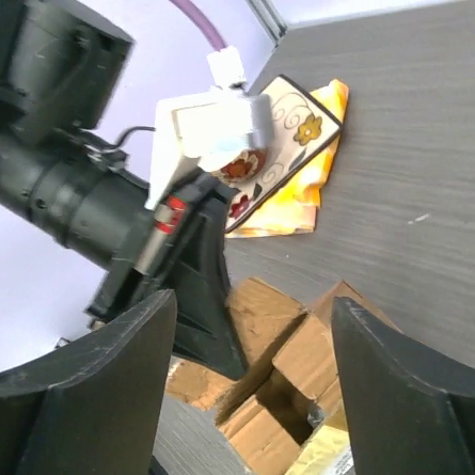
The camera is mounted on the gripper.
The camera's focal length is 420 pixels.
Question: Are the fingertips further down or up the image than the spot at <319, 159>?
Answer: down

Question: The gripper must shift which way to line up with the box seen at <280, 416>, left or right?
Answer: right

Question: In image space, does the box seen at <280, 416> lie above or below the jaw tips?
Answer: below

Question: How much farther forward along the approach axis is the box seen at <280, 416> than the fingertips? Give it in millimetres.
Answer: 17

